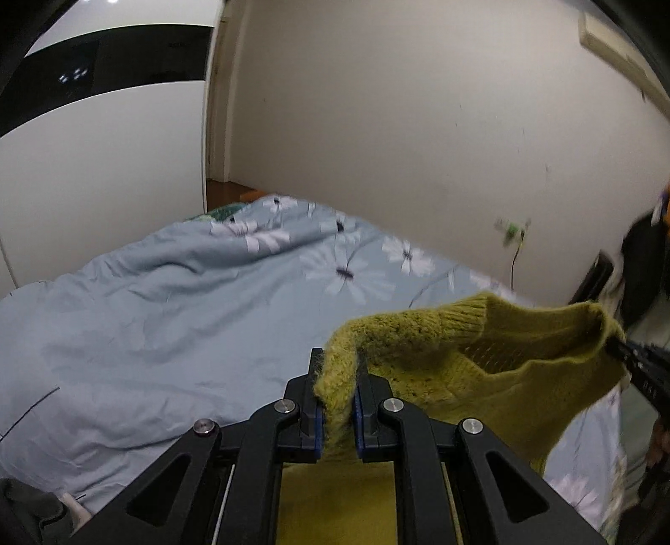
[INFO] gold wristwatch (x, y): Not visible.
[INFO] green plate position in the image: Green plate not found.
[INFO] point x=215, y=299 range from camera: 48.7cm.
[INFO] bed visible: Yes.
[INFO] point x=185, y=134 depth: 87.6cm.
